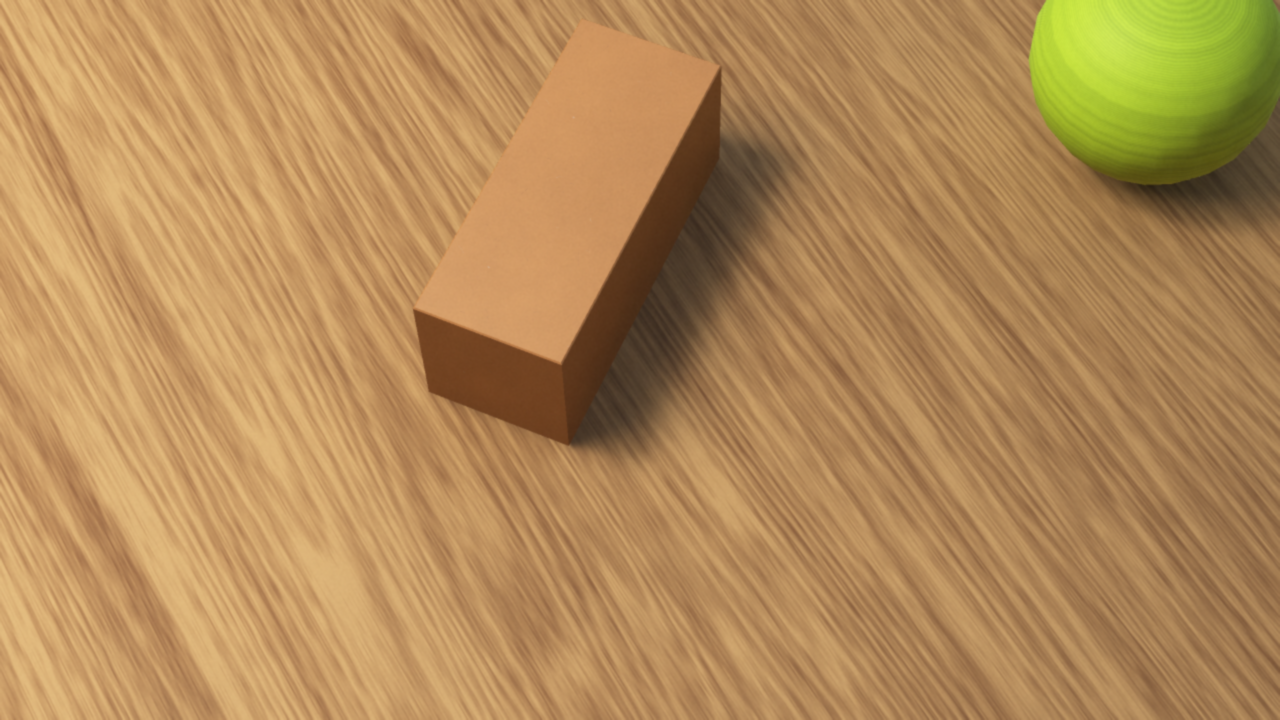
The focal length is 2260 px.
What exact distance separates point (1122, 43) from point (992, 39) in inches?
3.27

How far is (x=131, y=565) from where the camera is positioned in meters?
0.62

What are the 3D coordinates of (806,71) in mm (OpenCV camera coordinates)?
(51, -89, 699)

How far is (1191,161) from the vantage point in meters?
0.64

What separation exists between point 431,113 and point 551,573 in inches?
6.33

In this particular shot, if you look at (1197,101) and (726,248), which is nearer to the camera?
(1197,101)

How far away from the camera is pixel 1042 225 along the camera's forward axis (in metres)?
0.67

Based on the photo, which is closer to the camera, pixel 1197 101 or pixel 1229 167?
pixel 1197 101

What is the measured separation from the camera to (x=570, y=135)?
631 millimetres

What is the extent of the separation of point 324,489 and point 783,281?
0.479 ft

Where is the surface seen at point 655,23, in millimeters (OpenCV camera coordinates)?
(5, -106, 709)

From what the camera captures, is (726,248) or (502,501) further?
(726,248)

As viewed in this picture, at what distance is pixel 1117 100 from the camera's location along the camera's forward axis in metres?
0.63

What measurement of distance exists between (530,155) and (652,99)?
0.04m

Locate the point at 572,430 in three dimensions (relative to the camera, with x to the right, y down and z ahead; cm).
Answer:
(-1.9, 2.0, 63.0)

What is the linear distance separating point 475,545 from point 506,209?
0.303 ft

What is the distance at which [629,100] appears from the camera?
63.7cm

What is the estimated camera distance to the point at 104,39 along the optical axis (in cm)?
71.0

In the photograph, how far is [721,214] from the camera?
672 mm

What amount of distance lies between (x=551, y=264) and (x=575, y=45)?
75mm

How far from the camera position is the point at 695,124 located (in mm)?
639
